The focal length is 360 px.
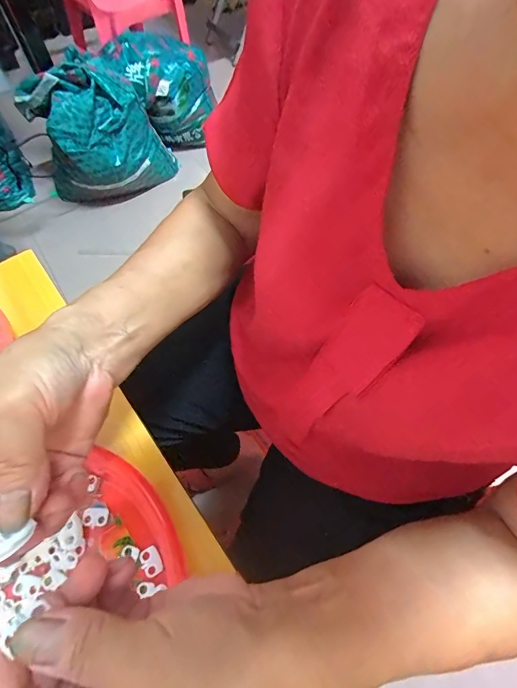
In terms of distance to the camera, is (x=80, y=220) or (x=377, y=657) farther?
(x=80, y=220)

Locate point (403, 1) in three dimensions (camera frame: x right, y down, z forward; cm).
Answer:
(5.9, -14.1, 14.1)

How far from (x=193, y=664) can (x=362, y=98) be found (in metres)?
0.247

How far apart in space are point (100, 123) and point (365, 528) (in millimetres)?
1098

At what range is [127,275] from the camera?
255mm

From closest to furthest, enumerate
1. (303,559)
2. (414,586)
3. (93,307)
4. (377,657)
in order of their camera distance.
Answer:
(377,657) → (414,586) → (93,307) → (303,559)

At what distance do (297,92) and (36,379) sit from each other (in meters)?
0.201

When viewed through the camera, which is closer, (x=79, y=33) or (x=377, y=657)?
(x=377, y=657)

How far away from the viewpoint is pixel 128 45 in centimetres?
101.3

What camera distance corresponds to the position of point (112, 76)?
93.4 centimetres

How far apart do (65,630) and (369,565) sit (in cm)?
15.4

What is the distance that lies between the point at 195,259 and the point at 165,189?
101.2 cm

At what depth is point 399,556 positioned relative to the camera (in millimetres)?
214

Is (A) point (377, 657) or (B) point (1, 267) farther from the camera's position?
(B) point (1, 267)

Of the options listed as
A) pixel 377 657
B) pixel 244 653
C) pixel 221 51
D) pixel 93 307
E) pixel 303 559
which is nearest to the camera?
pixel 244 653

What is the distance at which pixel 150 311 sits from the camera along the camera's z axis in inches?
10.14

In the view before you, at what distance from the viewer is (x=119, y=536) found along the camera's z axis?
27.1 centimetres

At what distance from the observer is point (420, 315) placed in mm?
172

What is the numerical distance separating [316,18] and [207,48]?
5.826 ft

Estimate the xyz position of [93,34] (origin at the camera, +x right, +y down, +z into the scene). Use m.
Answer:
(-0.631, -1.192, 1.348)

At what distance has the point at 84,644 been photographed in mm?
141

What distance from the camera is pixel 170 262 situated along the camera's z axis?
28.0 centimetres

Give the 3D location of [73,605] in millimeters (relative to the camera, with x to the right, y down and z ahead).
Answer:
(-79, 111, 157)
